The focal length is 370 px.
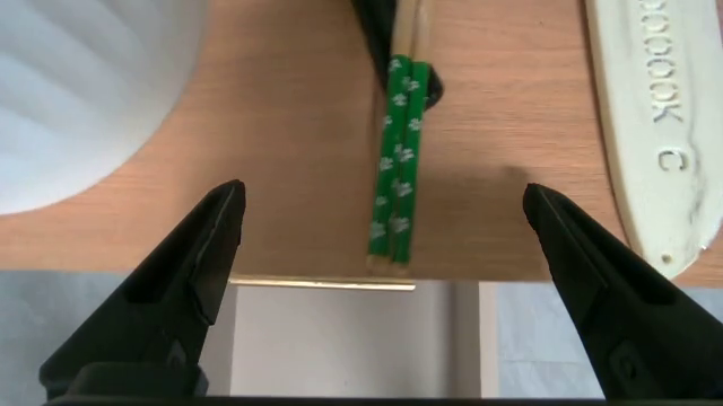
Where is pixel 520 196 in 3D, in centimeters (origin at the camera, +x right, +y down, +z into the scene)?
(6.5, -0.2, 14.9)

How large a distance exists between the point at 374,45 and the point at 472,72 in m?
0.045

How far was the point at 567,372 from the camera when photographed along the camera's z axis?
82.3 centimetres

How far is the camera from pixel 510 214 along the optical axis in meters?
0.148

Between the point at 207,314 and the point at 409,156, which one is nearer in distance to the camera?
the point at 207,314

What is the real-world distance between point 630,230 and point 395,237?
0.299 ft

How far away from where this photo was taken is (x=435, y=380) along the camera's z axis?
19.66 inches

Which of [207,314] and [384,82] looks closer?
[207,314]

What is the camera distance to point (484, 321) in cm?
39.2

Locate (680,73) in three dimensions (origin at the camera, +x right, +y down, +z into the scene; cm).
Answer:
(12.8, -5.1, 14.7)

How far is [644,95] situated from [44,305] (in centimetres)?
120.3

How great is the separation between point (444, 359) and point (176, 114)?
466 mm

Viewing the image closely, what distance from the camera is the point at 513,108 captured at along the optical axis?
157 millimetres

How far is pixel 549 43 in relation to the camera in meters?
0.163

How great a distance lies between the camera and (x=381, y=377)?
0.506 m

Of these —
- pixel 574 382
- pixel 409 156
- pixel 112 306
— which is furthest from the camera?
pixel 574 382

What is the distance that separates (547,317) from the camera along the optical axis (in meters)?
0.831

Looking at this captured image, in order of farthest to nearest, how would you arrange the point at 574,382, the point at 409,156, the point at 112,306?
the point at 574,382
the point at 409,156
the point at 112,306

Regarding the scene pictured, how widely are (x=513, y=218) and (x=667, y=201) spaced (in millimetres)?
56

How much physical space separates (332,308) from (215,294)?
0.437 m

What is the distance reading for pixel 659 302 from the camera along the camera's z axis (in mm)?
78

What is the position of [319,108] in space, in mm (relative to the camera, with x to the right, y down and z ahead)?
(-18, -40, 158)

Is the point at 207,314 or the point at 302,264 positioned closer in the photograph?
the point at 207,314
